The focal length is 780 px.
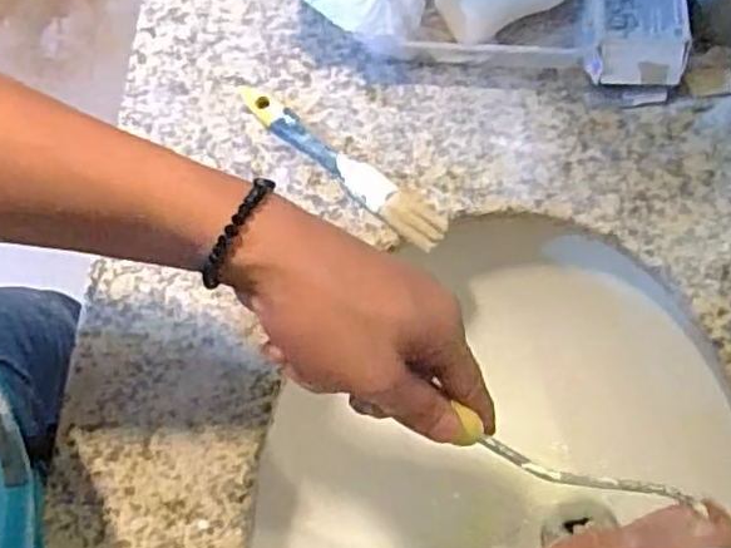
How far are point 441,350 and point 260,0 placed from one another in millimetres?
347

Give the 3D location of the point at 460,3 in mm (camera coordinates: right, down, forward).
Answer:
(67, -188, 540)

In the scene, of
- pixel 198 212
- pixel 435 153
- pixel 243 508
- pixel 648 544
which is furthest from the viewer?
pixel 435 153

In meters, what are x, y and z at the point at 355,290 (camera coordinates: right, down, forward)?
(-0.004, 0.007, 0.333)

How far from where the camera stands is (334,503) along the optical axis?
1.895 feet

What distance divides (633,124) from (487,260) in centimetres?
14.5

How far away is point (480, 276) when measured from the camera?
593 millimetres

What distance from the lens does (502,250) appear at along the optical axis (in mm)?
581

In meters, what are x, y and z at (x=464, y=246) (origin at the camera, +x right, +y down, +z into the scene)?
(0.076, -0.021, 0.588)

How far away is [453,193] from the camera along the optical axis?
53.0cm

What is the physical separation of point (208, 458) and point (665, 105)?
0.389m

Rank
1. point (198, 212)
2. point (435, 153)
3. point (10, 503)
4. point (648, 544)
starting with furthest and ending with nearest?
point (435, 153)
point (648, 544)
point (10, 503)
point (198, 212)

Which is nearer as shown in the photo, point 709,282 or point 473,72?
point 709,282

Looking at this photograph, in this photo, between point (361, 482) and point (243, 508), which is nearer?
point (243, 508)

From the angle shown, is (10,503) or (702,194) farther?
(702,194)

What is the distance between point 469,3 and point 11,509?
1.368 ft

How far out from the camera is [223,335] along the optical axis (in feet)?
1.689

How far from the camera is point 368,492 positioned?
0.587 metres

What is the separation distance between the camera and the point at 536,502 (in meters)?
0.576

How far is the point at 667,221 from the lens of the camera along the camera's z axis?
0.510 metres

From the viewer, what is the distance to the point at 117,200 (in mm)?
322

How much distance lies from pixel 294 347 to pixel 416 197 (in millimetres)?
223

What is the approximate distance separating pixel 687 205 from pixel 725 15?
0.132 meters
